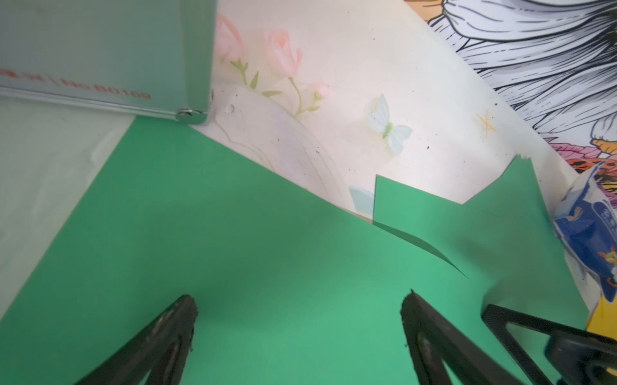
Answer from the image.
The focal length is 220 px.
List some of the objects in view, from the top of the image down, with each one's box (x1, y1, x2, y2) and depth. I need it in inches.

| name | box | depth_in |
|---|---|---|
| green paper sheet | [0, 117, 524, 385] | 4.6 |
| green paper sheet | [374, 161, 587, 379] | 8.4 |

